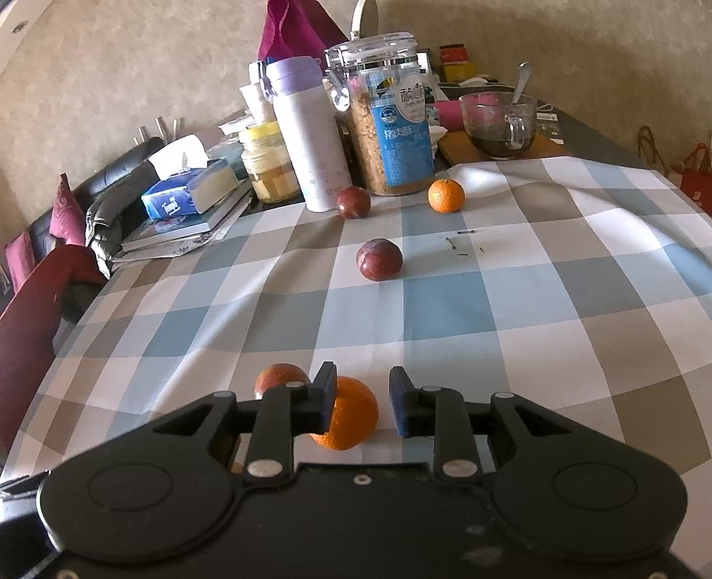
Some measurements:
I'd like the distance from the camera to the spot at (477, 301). The camera is 234 mm from the spot at (477, 301).
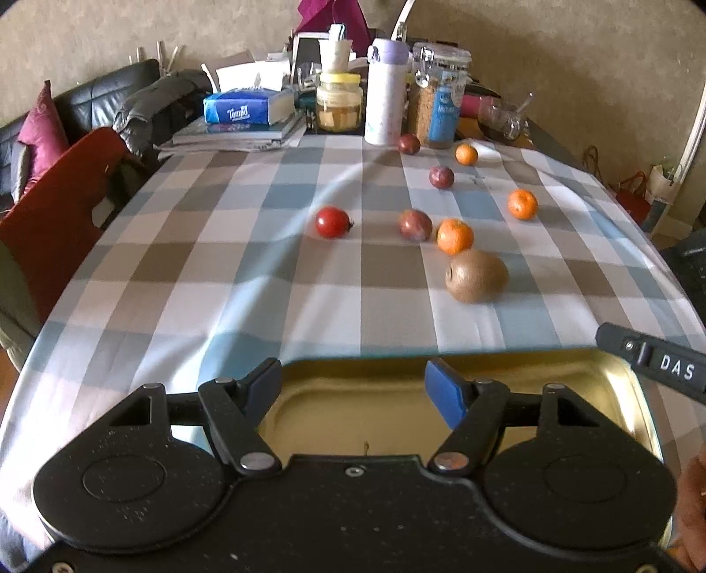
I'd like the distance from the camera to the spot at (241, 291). The camera is 293 mm from the spot at (241, 291).
